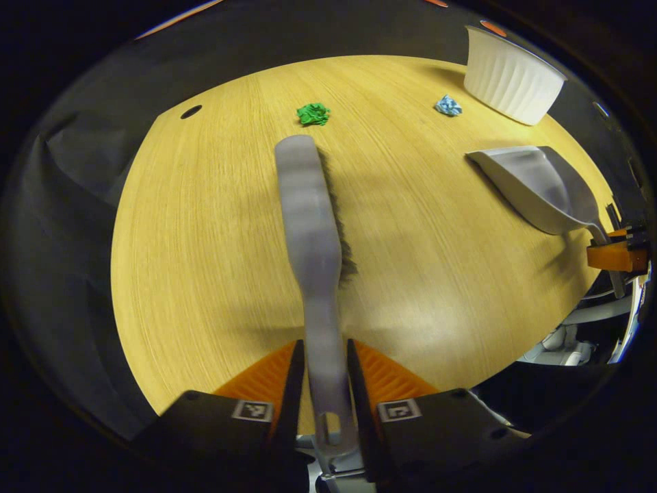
Let me check the distance from the wooden table at column 196, row 239 to the spot at column 365, row 228. Answer in a sentence. -> The distance is about 7.4 in.
Is the green paper scrap at column 313, row 113 less than 7 in away from where the picture was taken? -> no
Give me the depth of the spot at column 387, row 166. Answer in a sentence. -> That's 9.3 in.
The wooden table at column 196, row 239 closer than 20 in to the lens? -> yes
